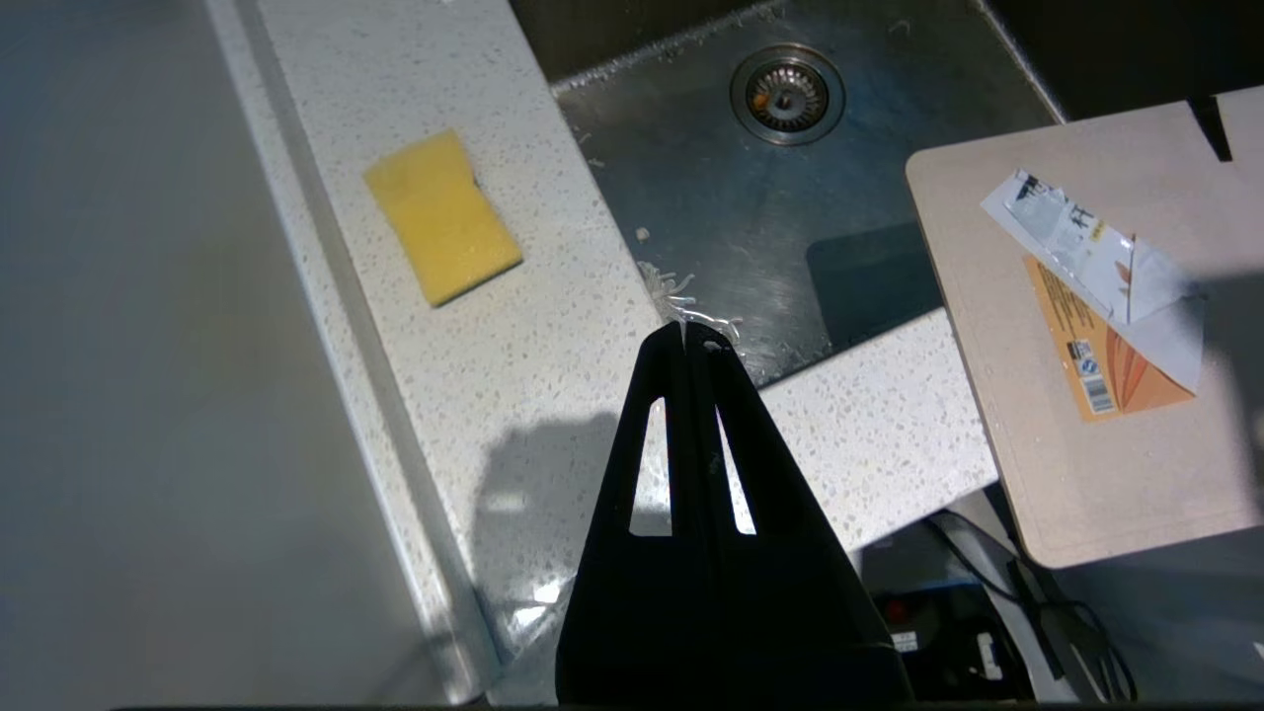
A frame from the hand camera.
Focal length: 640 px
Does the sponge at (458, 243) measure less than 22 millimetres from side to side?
No.
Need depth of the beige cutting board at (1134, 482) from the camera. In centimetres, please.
About 34.3 centimetres.
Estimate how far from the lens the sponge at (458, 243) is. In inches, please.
About 14.1 inches.
